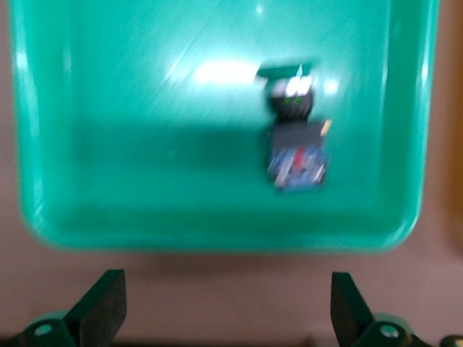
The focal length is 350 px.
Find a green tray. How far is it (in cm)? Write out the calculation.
Pixel: (100, 71)
Opposite edges: (14, 93), (429, 93)
Size in pixels = 429 - 14 = 415 px
Actual size ~ 25.4 cm
Depth = focal length * actual size / size in pixels = 350 * 25.4 / 415 = 21.4 cm
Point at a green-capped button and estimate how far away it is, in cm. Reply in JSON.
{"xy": [293, 101], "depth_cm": 21.3}
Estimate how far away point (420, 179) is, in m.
0.227
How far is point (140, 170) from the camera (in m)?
0.239
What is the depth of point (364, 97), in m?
0.240
